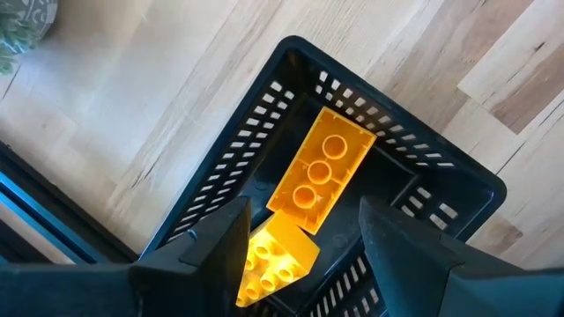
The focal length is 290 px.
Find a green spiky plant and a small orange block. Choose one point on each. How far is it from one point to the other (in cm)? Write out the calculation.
Green spiky plant: pixel (18, 34), depth ~ 14.8 cm
Small orange block: pixel (337, 143), depth ~ 15.2 cm
Gap in the image plane ~ 17.6 cm
Depth gap = 15.2 - 14.8 = 0.4 cm
Total distance = sqrt(gap in the image plane**2 + depth gap**2) = sqrt(17.6**2 + 0.4**2) = 17.6 cm
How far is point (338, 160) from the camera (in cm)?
15.4
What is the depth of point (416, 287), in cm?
7.3
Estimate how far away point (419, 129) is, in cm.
11.7
